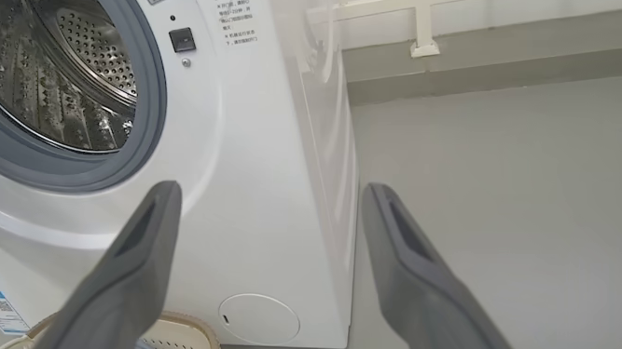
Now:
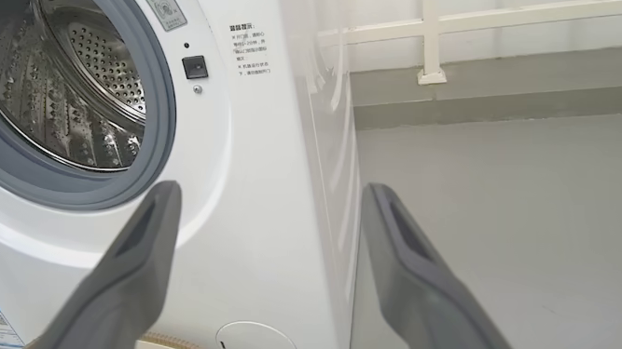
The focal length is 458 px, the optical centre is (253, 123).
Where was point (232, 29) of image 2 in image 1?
out of view
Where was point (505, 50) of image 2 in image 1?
[498, 20]
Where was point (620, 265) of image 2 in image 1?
[616, 225]
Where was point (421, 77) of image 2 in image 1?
[413, 50]
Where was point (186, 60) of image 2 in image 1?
[172, 34]
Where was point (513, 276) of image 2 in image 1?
[510, 241]
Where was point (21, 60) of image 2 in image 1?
[11, 49]
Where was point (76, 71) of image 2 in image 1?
[67, 57]
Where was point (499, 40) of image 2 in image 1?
[491, 10]
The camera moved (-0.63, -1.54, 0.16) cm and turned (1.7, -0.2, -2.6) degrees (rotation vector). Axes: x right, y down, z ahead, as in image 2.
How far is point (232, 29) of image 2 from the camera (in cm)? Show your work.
Same point in image 1: out of view, so can't triangulate
Estimated depth ≈ 38.2 cm
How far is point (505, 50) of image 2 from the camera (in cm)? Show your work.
Same point in image 1: (498, 20)
Lens distortion: small
Corrected for the turn = (498, 20) rotated by (-1.7, 0.2, 2.6) degrees = (503, 45)
Shift in y = 45 − 50 = -5 px, too small to triangulate
Estimated depth ≈ 122.9 cm
